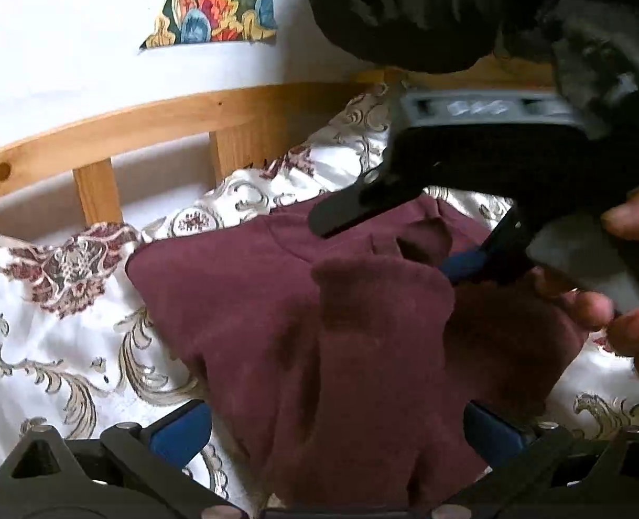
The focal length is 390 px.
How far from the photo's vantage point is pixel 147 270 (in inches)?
11.49

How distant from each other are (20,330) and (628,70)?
1.459 feet

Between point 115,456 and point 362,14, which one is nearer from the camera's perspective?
point 115,456

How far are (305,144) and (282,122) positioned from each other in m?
0.066

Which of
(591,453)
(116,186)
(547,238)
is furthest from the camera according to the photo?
(116,186)

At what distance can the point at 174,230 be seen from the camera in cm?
40.3

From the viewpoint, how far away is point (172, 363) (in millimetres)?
247

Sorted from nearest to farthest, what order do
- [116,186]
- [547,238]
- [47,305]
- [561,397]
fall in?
[547,238], [561,397], [47,305], [116,186]

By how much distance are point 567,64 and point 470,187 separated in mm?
89

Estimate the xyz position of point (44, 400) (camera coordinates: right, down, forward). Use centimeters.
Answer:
(-19.2, 9.0, 20.8)

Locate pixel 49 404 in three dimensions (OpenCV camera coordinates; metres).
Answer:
(-0.186, 0.091, 0.206)

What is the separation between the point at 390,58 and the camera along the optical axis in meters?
0.418

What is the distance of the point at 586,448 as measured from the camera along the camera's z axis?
72mm

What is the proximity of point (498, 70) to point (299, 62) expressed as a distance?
0.337 meters

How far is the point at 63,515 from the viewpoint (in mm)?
46

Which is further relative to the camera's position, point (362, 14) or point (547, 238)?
point (362, 14)

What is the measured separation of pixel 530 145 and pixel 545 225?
0.170 feet

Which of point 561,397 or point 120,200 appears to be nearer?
point 561,397

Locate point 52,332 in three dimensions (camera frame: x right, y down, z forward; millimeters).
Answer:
(-234, 56, 280)

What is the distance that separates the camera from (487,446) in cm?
10.7

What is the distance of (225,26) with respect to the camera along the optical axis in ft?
1.715

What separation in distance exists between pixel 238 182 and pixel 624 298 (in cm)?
42.8

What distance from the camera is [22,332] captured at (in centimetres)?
26.8
